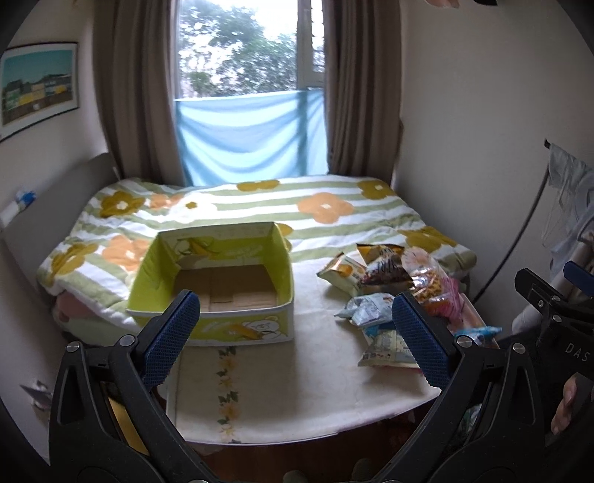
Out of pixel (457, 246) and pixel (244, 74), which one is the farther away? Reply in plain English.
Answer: In terms of distance to the camera, between pixel (457, 246) and pixel (244, 74) the larger belongs to pixel (244, 74).
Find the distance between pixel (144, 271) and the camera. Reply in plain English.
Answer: From the lens, pixel (144, 271) is about 0.37 m away.
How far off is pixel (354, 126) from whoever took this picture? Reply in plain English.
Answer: The camera depth at pixel (354, 126) is 1.30 m.
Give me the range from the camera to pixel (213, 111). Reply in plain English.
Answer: Along the camera's viewing axis, pixel (213, 111) is 1.22 m out.
